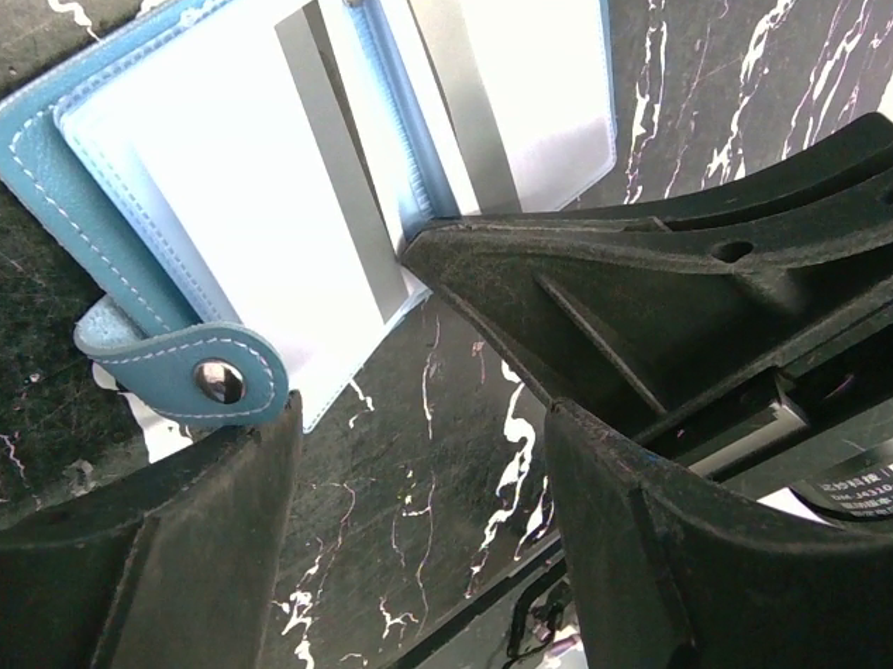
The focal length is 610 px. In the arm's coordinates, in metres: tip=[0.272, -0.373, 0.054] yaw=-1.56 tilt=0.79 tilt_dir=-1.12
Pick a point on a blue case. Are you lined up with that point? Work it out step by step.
Blue case: at (27, 149)
Going straight down, the gripper lands at: (351, 360)
Offset right in the picture ≈ -0.059 m
Offset up in the picture ≈ 0.069 m
Picture right, in the arm's axes = (cos(yaw), sin(yaw)) = (cos(-1.56), sin(-1.56)) = (0.011, -1.000)
Picture up, in the arm's axes = (-sin(yaw), cos(yaw)) = (1.000, 0.011)
Move = offset right × picture right + offset up × picture up = -0.059 × (0.011, -1.000) + 0.069 × (1.000, 0.011) = (0.068, 0.060) m
New position = tip + move = (0.272, -0.373) + (0.068, 0.060) = (0.340, -0.313) m
Length of the move = √(0.068² + 0.060²) = 0.091 m
Lined up (within 0.02 m)? 0.091 ≥ 0.02, so no
